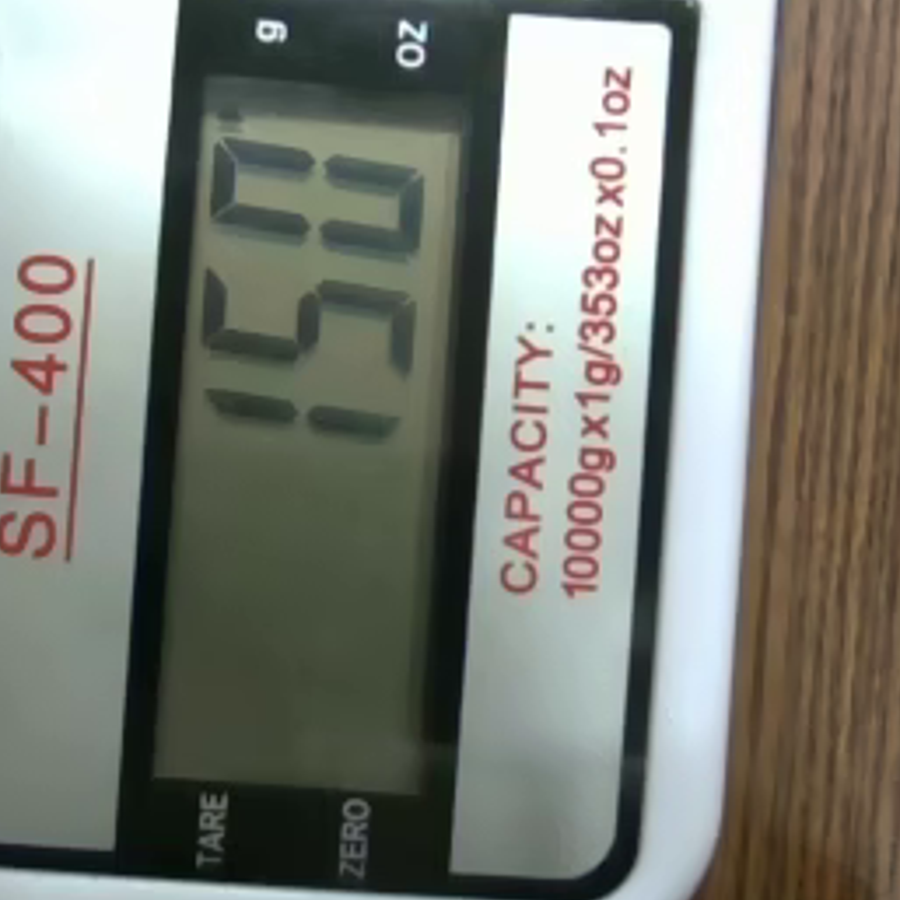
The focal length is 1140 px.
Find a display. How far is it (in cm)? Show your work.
Position in the image: (306, 467)
Edges: (288, 782), (331, 90)
Size in pixels = √((331 - 288)² + (782 - 90)²) = 693 px
Physical size ≈ 5.1 cm
Distance from the camera = focal length × physical size / size in pixels = 1140 × 5.1 / 693 = 8.4 cm
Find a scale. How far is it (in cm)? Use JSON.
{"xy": [89, 558], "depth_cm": 8.4}
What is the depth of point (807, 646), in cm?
10.0
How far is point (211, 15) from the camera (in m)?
0.084
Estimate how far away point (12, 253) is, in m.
0.084
